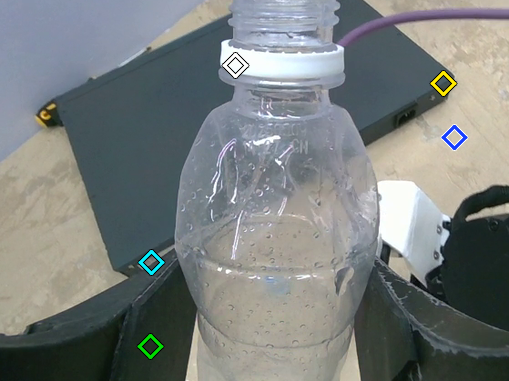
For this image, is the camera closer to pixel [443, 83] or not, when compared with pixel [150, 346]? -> No
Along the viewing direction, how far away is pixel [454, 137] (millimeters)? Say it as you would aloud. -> Four hundred fifty-five millimetres
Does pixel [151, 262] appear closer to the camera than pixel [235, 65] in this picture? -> No
